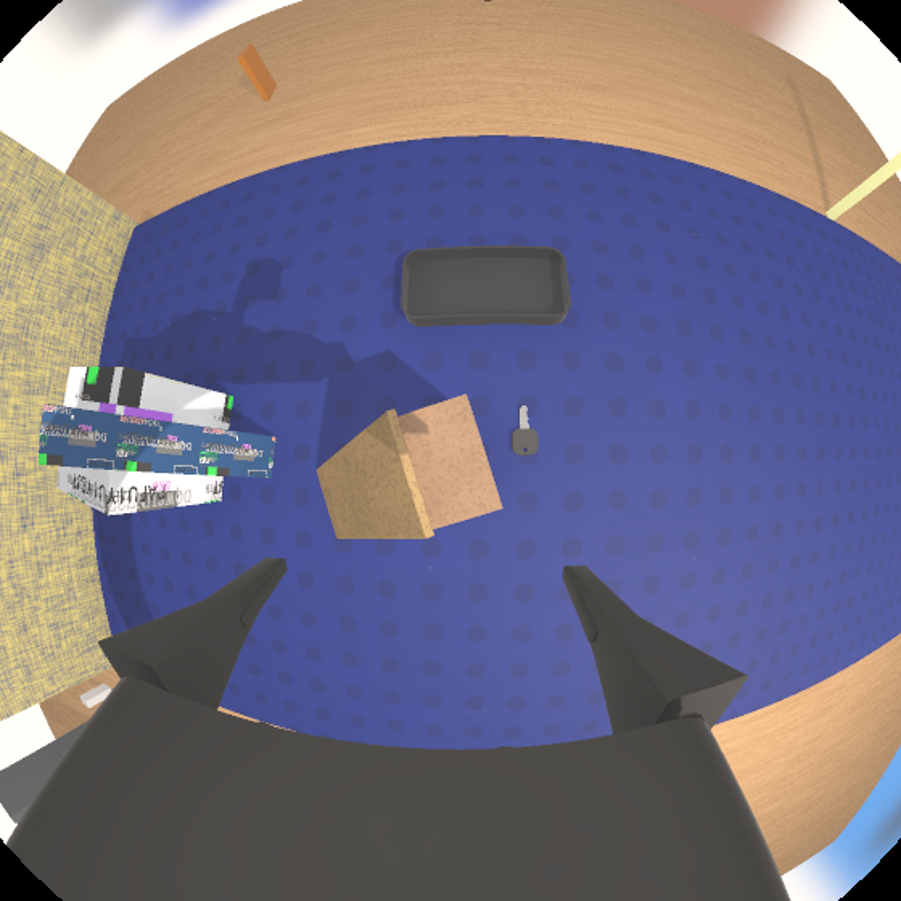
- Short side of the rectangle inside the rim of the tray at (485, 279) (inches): 2.8
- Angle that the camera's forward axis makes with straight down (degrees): 5
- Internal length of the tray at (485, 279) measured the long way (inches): 5.9
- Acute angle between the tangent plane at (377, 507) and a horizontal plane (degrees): 51
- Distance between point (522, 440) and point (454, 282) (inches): 6.4
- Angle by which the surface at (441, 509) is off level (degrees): 0
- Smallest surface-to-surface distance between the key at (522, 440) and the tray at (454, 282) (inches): 3.0
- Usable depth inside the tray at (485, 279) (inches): 0.7
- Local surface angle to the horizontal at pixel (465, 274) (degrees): 0
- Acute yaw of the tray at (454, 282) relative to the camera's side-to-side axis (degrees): 0
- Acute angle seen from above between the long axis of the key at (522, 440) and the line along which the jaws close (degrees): 89
